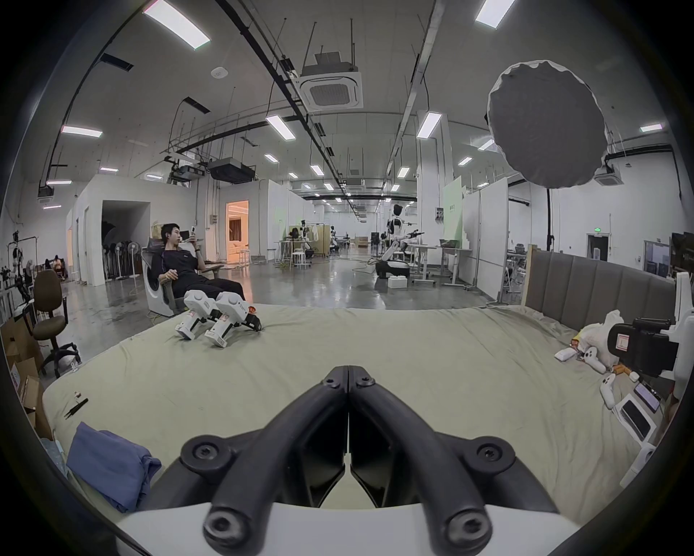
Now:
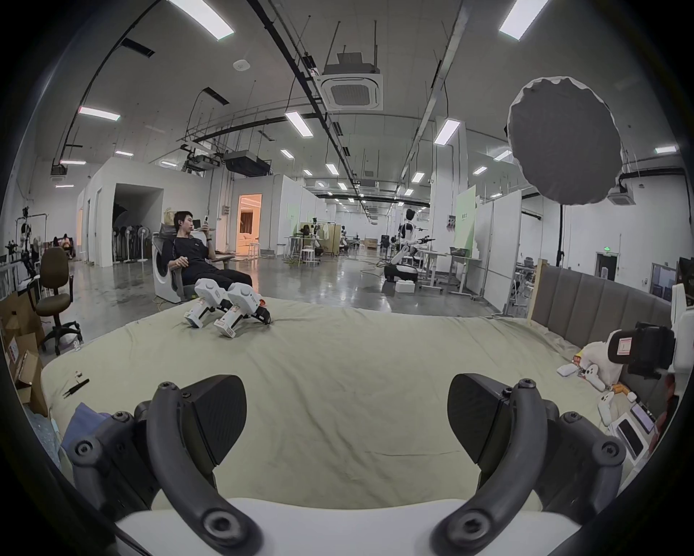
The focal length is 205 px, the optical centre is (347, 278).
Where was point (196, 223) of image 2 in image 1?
[185, 234]
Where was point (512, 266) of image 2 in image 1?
[503, 254]
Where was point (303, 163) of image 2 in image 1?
[288, 166]
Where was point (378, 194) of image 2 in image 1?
[365, 192]
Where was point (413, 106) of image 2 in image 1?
[394, 102]
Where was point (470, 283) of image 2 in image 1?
[462, 273]
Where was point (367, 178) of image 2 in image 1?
[353, 176]
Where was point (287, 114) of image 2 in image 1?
[269, 118]
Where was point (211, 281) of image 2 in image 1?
[199, 292]
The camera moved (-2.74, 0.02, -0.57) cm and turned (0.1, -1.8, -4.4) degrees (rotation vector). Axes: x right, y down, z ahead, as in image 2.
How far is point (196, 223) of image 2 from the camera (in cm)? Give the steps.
In image 1: (185, 234)
Lens distortion: too large to triangulate
Depth ≈ 572.0 cm
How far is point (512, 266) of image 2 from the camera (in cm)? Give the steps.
In image 1: (503, 254)
Lens distortion: too large to triangulate
Depth ≈ 216.9 cm
